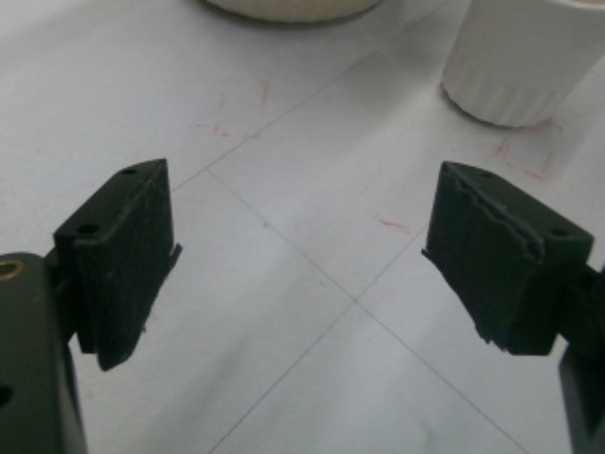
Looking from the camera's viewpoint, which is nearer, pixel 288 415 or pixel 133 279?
pixel 133 279

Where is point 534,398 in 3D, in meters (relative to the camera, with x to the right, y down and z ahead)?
(0.083, 0.062, 0.153)

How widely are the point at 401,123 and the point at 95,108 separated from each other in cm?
16.1

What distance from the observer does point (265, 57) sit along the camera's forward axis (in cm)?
24.0

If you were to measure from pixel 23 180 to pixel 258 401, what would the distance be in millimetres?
144

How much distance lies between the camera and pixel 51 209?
0.565 feet

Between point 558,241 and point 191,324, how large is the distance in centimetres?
12.1

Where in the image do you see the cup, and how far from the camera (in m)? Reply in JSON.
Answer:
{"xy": [526, 57], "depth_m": 0.186}

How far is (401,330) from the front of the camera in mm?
161

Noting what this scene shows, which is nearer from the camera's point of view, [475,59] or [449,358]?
[449,358]

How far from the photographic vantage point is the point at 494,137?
22.3cm

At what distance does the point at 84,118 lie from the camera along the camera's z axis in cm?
20.2

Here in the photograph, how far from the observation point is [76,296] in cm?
7.5

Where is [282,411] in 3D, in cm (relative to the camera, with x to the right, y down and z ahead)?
(-0.7, 6.3, 14.0)

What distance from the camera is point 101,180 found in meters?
0.183

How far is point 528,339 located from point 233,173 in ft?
0.466

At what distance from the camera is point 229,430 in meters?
0.135
